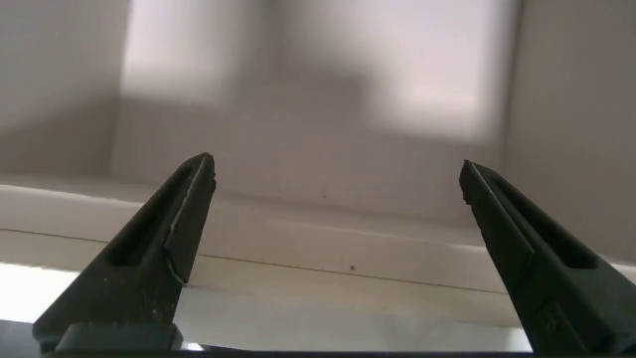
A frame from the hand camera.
Query: The point at (287,15) and the point at (224,112): distance? Measure in millimetres. Tell me briefly.
Result: The 3D distance between the point at (287,15) and the point at (224,112) comes to 109 mm.
Query: What's the straight distance from the point at (446,124) over to the point at (251,147)? Measure in millimetres. Tell me briefly.
Result: Between the point at (446,124) and the point at (251,147), the distance is 186 mm.
Query: Is the point at (251,147) more distant from the camera than 140 mm?
Result: yes
